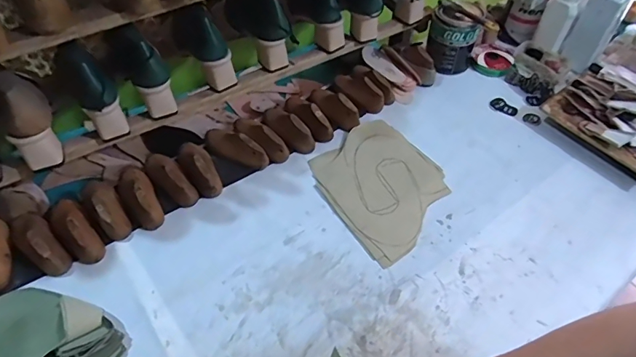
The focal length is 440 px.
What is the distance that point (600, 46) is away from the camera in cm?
102.1

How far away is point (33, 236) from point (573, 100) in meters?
1.004

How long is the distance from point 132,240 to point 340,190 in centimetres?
36.3

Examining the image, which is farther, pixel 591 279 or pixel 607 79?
pixel 607 79

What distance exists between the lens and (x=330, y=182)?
31.83 inches

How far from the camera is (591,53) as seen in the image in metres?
1.046

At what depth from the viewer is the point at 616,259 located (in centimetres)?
69.9

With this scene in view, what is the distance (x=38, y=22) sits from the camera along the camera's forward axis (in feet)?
1.886

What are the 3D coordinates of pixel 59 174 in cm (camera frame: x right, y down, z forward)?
(-56.2, -0.7, 100.5)

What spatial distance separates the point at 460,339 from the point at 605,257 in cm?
30.6

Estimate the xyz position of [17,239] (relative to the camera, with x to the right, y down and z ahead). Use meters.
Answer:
(-0.473, 0.099, 0.728)

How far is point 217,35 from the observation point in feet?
2.503

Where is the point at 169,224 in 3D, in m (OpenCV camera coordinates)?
(-0.251, 0.080, 0.766)

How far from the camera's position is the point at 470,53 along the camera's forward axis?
1.018m

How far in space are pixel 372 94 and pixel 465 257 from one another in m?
0.391

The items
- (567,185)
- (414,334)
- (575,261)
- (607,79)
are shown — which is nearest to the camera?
(414,334)

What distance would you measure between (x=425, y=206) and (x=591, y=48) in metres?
0.659

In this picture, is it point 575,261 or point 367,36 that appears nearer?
point 575,261

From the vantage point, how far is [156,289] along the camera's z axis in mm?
693

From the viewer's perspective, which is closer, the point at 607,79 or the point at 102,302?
the point at 102,302

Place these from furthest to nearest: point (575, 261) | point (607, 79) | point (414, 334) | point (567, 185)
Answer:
point (607, 79), point (567, 185), point (575, 261), point (414, 334)

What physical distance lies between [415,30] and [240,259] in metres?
0.715

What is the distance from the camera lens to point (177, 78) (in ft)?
3.994
